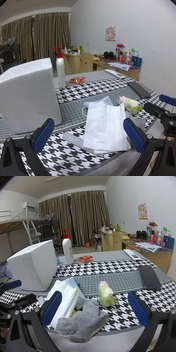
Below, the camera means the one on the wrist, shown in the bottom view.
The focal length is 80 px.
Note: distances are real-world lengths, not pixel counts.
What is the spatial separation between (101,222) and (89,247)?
132.6cm

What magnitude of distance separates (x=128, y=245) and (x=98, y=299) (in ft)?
2.697

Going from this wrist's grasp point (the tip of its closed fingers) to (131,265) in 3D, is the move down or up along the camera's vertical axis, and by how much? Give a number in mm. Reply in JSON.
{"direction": "up", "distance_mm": 38}

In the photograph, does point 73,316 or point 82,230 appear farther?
point 82,230

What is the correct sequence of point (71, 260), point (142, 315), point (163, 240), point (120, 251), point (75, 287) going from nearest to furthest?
point (142, 315), point (75, 287), point (71, 260), point (120, 251), point (163, 240)

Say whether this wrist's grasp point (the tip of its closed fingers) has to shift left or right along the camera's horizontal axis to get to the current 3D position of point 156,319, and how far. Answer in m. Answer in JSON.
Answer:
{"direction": "right", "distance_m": 0.047}

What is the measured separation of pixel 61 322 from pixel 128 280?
26.5cm

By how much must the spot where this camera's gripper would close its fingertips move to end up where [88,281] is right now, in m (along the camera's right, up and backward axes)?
(-0.011, -0.025, -0.184)

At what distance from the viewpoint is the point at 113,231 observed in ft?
3.990

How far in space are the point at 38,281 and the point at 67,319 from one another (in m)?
0.191

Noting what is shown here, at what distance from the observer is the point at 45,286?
0.278 metres

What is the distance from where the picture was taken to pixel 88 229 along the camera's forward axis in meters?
3.612

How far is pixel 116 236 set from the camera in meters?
1.138

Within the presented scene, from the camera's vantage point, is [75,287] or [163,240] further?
[163,240]

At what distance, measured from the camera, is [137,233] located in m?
1.093

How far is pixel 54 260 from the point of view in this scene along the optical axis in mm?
379

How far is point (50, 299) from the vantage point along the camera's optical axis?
0.281 ft

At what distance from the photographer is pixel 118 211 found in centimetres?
212.5

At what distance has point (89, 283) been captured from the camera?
0.985 ft

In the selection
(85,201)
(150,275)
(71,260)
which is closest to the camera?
(150,275)

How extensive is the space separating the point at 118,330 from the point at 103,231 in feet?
8.580

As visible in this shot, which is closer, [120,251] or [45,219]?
[120,251]

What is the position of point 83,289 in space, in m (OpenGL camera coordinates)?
(-0.018, -0.088, -0.274)

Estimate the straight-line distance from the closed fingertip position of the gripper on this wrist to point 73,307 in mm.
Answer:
83

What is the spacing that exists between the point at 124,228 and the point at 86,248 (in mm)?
1904

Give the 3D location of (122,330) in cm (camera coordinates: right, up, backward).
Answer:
(7.4, -14.7, -12.8)

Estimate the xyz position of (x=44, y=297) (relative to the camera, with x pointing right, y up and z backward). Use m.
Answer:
(-0.158, -0.117, -0.251)
